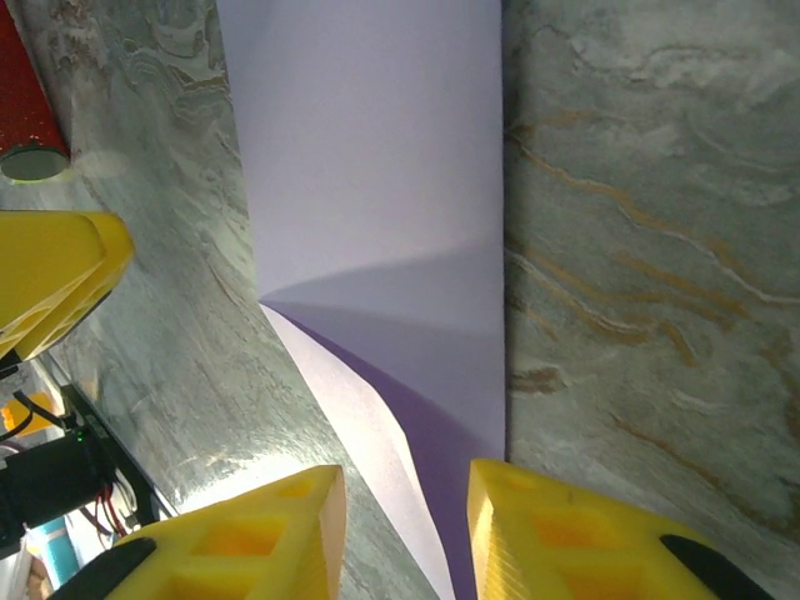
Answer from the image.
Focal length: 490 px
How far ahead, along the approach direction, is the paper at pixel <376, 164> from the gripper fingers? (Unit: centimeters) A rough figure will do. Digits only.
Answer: 6
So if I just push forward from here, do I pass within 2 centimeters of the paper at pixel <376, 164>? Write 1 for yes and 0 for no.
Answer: 0
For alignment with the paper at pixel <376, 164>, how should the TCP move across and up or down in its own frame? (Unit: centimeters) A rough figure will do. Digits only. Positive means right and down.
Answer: [-1, -5]
